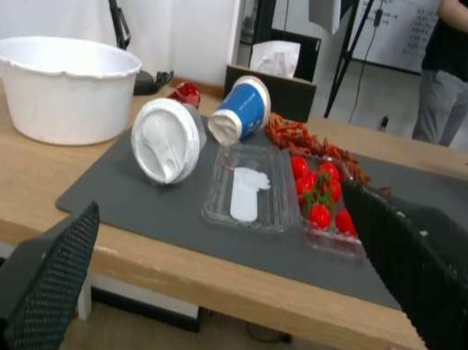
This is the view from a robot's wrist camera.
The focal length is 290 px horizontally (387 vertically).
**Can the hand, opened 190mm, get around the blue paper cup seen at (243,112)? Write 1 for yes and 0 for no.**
1

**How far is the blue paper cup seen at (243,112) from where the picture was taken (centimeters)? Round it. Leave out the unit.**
54

